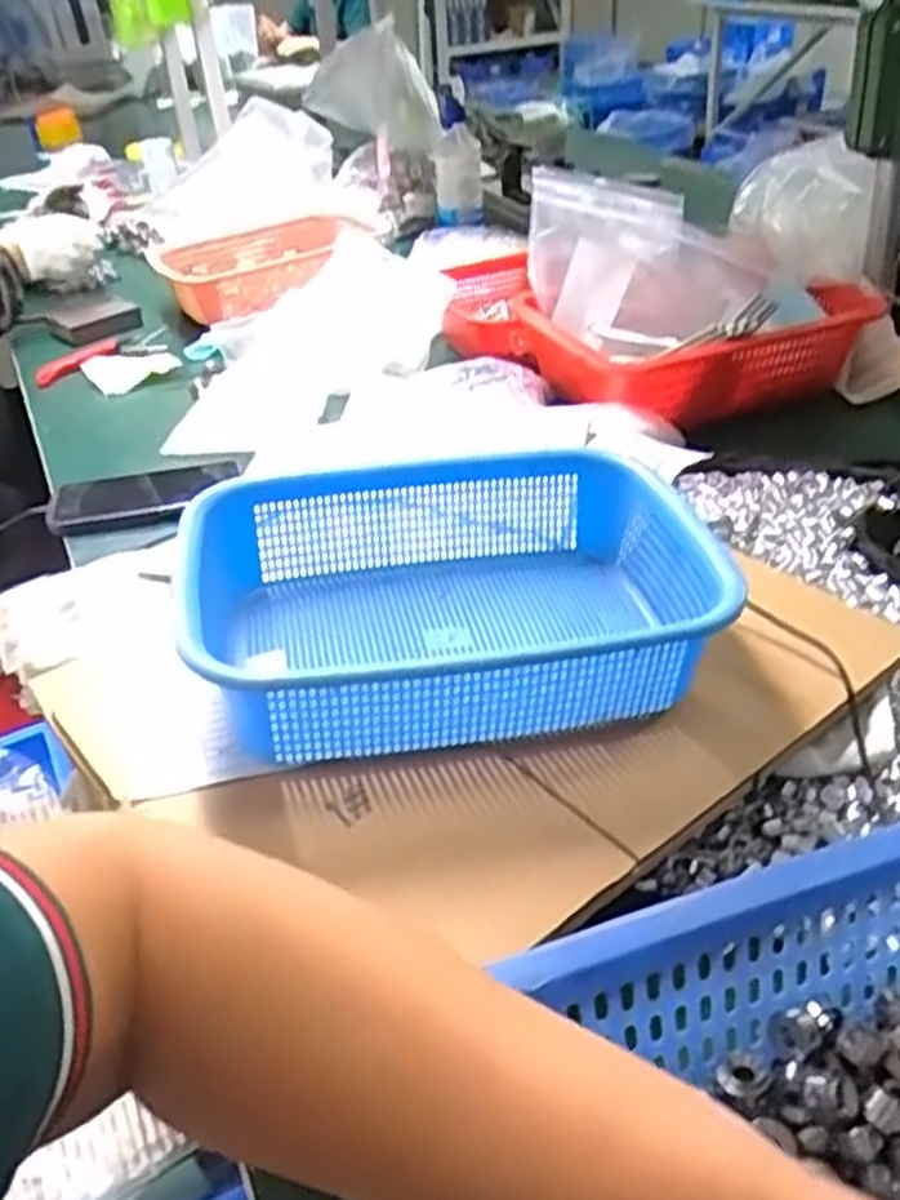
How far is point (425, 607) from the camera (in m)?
0.501
